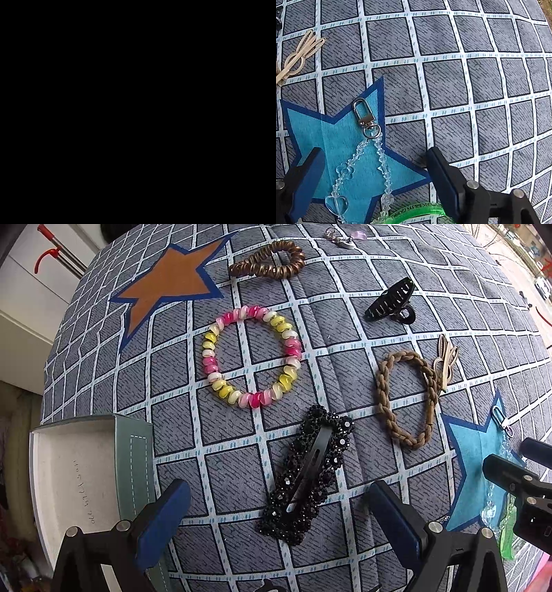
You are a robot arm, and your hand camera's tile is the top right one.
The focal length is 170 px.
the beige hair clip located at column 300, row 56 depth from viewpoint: 114 mm
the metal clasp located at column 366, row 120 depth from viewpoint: 122 mm
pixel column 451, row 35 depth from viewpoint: 137 mm
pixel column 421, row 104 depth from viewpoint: 130 mm
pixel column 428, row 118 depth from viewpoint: 130 mm
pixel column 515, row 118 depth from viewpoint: 145 mm
